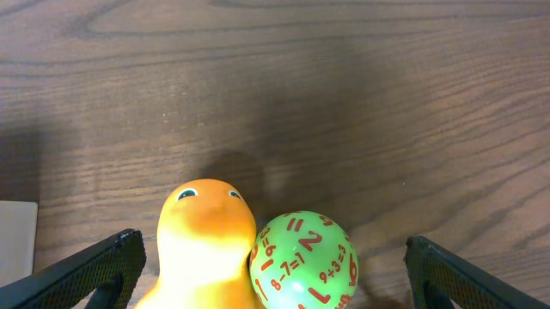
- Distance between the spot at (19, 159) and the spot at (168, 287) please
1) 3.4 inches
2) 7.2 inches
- 2)
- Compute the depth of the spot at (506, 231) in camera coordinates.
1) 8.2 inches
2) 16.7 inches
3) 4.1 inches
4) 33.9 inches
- 1)
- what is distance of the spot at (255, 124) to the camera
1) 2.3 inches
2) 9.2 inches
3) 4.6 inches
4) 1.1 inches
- 2)
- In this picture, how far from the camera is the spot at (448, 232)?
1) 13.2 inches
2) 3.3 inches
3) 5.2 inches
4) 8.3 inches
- 4)
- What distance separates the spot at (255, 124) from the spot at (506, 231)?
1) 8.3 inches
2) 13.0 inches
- 1)
